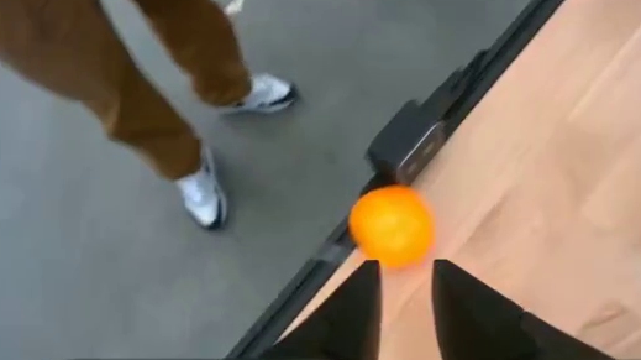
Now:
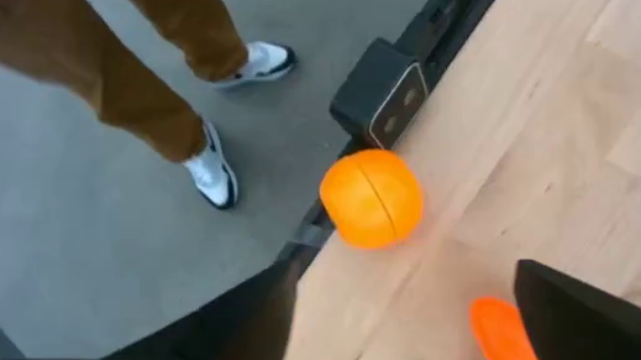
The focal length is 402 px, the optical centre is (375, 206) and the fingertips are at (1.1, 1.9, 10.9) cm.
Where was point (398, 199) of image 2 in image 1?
[415, 228]
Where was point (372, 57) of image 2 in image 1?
[404, 115]
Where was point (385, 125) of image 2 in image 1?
[409, 168]
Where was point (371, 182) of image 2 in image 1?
[395, 212]
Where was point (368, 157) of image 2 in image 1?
[394, 192]
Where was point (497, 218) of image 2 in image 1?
[491, 251]
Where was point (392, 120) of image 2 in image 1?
[414, 165]
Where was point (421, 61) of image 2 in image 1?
[440, 121]
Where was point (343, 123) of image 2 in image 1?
[374, 163]
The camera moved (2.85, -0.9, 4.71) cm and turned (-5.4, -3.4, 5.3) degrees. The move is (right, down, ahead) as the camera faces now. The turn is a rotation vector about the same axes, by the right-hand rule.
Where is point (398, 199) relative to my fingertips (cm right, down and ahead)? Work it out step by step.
In image 1: (415, 228)
Lens distortion: small
Without the rotation = (415, 228) rotated by (5.4, 3.4, -5.3) degrees = (439, 185)
Shift in x = 439 − 398 = 41 px
Pixels from centre = 439 − 375 = 64 px
Depth = (focal length × move right − pixels from centre × move ahead) ÷ shift = (402 × 2.85 − 64 × 4.71) ÷ 41 = (1145.7 − 301.44) ÷ 41 = 844.26 ÷ 41 = 20.6 cm
Right of the camera = (x − centre x) × depth ÷ focal length = (398 − 375) × 20.6 ÷ 402 = 1.2 cm
Down from the camera = (y − centre y) × depth ÷ focal length = (199 − 206) × 20.6 ÷ 402 = -0.4 cm
From the fingertips = (right, down, depth) − fingertips = (1.2, -0.4, 20.6) − (1.1, 1.9, 10.9) = (0.1, -2.3, 9.7) cm
Would closing now pinch that exact spot? no
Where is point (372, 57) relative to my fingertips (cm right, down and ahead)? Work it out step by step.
In image 1: (404, 115)
Lens distortion: small
Without the rotation = (404, 115) rotated by (5.4, 3.4, -5.3) degrees = (419, 70)
Shift in x = 419 − 372 = 47 px
Pixels from centre = 419 − 375 = 44 px
Depth = (focal length × move right − pixels from centre × move ahead) ÷ shift = (402 × 2.85 − 44 × 4.71) ÷ 47 = (1145.7 − 207.24) ÷ 47 = 938.46 ÷ 47 = 20.0 cm
Right of the camera = (x − centre x) × depth ÷ focal length = (372 − 375) × 20.0 ÷ 402 = -0.1 cm
Down from the camera = (y − centre y) × depth ÷ focal length = (57 − 206) × 20.0 ÷ 402 = -7.4 cm
From the fingertips = (right, down, depth) − fingertips = (-0.1, -7.4, 20.0) − (1.1, 1.9, 10.9) = (-1.2, -9.3, 9.1) cm
Would closing now pinch that exact spot? no
